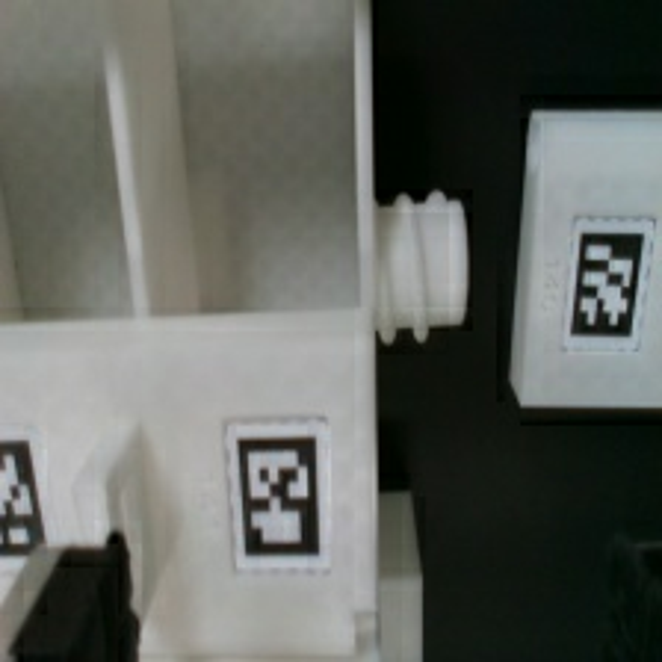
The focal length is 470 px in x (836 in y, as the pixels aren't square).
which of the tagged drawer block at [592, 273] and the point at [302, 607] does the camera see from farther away The tagged drawer block at [592, 273].
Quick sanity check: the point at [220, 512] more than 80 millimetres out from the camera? Yes.
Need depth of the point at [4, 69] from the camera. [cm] 15 centimetres.
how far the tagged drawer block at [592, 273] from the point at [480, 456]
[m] 0.05 metres.
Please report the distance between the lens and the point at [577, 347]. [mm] 156 millimetres.
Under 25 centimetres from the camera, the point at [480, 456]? Yes.
